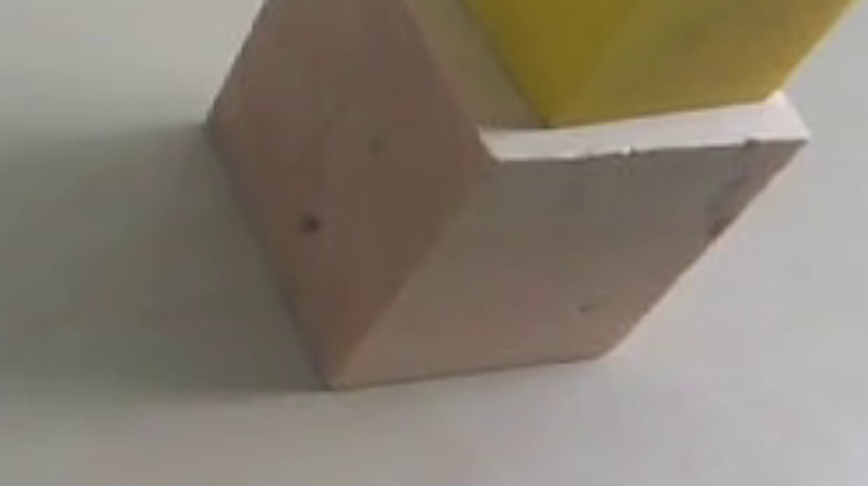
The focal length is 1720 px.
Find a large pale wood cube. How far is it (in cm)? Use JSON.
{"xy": [449, 232], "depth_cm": 33.0}
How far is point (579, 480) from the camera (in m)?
0.38
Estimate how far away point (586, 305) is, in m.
0.38
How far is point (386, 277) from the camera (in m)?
0.35
